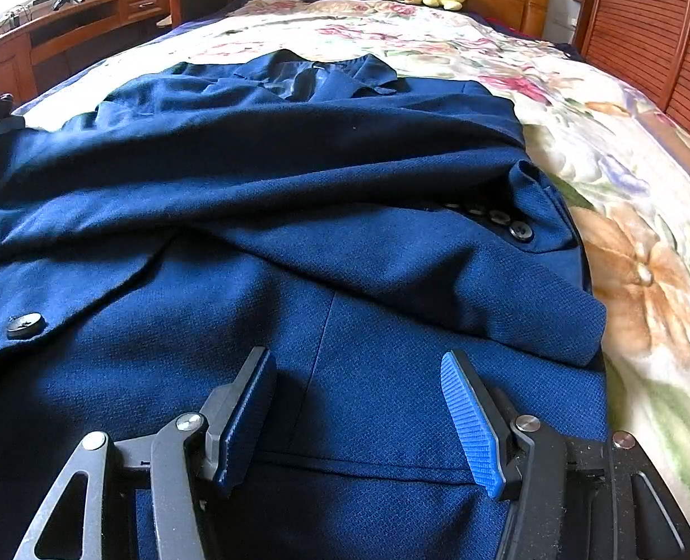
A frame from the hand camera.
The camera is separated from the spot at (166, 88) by 27 cm.
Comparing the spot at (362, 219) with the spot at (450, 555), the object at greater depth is the spot at (362, 219).
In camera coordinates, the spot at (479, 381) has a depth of 9 cm.
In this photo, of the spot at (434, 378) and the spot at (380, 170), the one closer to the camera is the spot at (434, 378).
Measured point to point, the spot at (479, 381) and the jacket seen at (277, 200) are 11 cm apart.
